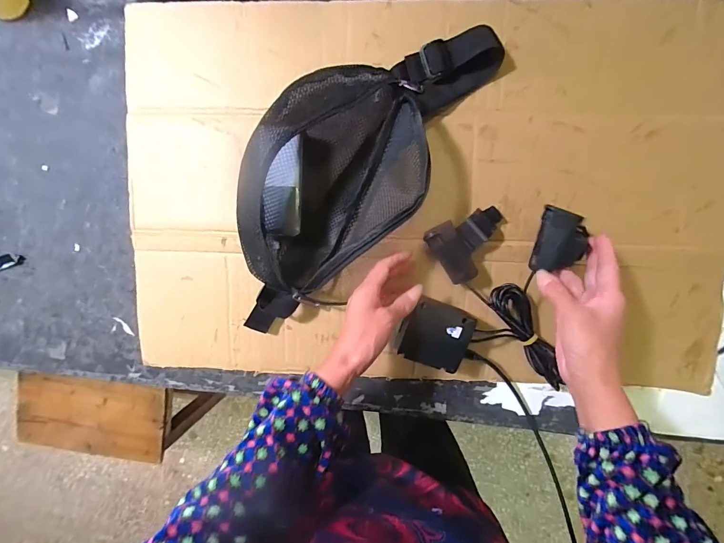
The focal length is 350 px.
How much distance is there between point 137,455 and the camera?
831 millimetres

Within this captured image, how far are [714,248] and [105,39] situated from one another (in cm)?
82.9

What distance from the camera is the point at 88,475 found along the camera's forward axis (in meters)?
1.463

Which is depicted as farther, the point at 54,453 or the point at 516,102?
the point at 54,453

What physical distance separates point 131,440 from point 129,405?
0.091 meters

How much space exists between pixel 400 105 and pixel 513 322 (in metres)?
0.299

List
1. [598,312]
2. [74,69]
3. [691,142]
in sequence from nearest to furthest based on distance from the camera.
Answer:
[598,312]
[691,142]
[74,69]

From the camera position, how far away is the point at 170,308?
1.606 ft

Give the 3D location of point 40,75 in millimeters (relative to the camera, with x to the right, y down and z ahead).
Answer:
(-429, -262, 472)

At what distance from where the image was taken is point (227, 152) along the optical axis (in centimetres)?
45.3

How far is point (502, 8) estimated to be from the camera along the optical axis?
43.0 cm

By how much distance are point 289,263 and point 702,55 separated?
1.843 ft

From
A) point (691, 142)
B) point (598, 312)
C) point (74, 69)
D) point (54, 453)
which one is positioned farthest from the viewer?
point (54, 453)

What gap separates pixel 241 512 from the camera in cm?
27.7

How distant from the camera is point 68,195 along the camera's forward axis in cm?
49.9

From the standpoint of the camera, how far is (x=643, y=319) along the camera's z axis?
0.473 m

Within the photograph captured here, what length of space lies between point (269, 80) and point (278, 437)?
1.366 feet

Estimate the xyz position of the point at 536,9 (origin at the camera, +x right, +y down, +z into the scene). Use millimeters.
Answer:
(211, -317, 428)

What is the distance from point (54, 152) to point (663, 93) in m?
0.796

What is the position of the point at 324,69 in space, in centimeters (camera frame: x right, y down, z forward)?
(-4.5, -24.0, 42.1)

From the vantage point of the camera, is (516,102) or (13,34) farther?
(13,34)

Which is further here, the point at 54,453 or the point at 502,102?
the point at 54,453

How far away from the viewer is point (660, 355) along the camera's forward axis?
473mm
